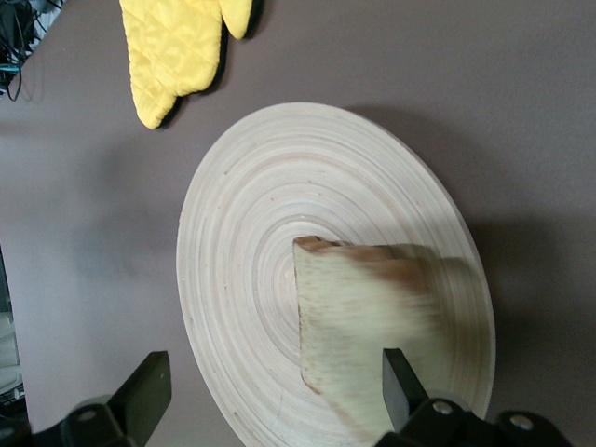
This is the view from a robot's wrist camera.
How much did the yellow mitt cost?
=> The photo can't tell us.
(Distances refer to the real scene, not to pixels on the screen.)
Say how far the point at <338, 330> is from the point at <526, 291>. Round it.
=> 0.12 m
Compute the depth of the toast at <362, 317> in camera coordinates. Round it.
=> 0.23 m
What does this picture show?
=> A slice of bread lies on a round, pale plate with a ringed pattern, with a yellow quilted mitt above it and dark gripper fingers at the bottom edge.
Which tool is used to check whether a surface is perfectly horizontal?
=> A spirit level
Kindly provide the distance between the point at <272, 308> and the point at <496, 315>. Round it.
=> 0.18 m
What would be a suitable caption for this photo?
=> A robot gripper hovers over bread on a round plate.
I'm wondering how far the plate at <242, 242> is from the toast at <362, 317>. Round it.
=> 0.15 m
